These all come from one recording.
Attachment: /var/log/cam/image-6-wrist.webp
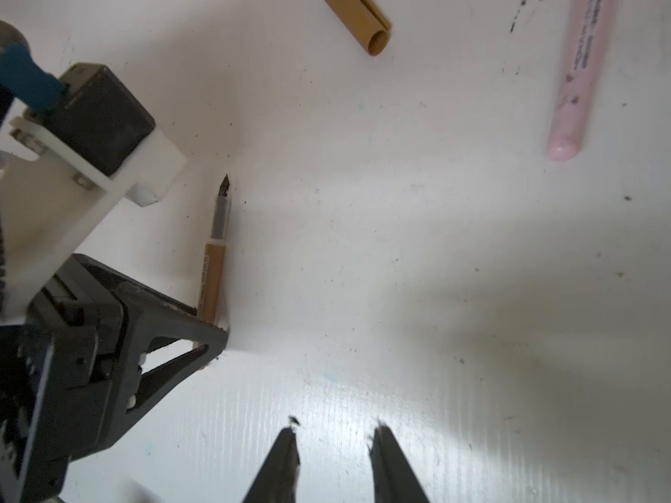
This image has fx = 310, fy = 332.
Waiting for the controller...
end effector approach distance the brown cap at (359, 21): 13.6 centimetres
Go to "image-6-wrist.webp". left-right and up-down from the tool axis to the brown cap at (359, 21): 1.5 centimetres to the right; 12.3 centimetres up
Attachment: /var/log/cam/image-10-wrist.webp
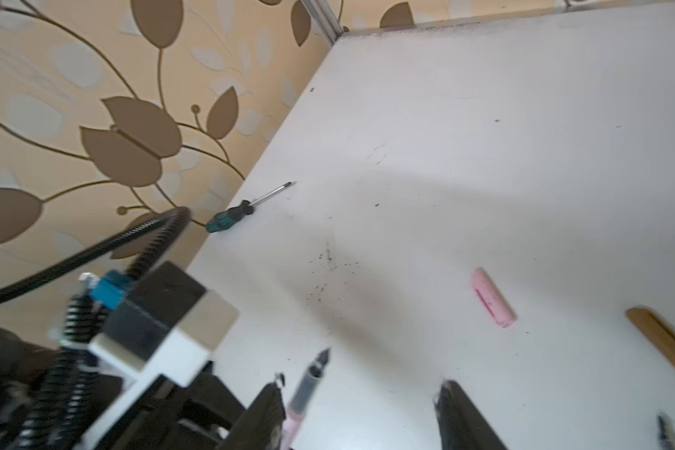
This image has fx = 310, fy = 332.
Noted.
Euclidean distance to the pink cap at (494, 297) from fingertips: 25.6 centimetres
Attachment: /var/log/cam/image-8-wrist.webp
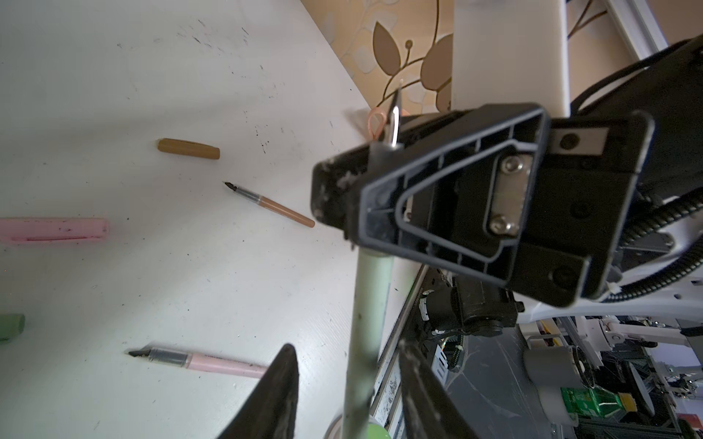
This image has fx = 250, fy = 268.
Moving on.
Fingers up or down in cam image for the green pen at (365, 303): up
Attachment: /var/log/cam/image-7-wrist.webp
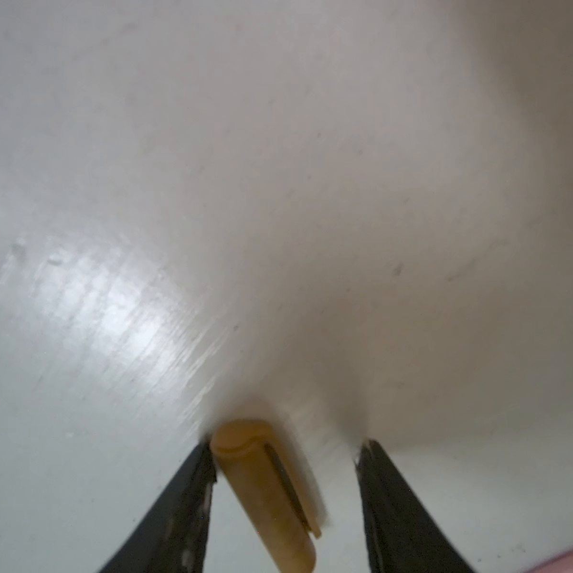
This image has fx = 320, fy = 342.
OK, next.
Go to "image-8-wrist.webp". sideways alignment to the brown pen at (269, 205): 10.0 centimetres to the left
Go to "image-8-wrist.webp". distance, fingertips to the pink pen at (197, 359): 19.1 centimetres
